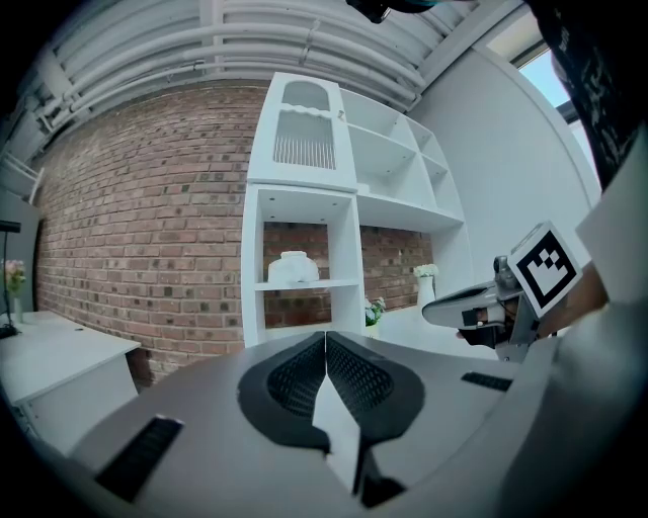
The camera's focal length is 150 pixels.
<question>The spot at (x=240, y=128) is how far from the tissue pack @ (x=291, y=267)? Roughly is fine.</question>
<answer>890 mm</answer>
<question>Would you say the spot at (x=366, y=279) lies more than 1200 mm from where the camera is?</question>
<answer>No</answer>
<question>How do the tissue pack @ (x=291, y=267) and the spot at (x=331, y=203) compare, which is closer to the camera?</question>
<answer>The tissue pack @ (x=291, y=267)</answer>
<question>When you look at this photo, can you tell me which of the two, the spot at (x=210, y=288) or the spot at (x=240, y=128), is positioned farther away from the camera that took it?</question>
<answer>The spot at (x=240, y=128)</answer>
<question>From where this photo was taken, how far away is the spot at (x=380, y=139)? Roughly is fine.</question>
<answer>521 mm</answer>
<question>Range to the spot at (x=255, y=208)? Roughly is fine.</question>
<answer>334 mm</answer>
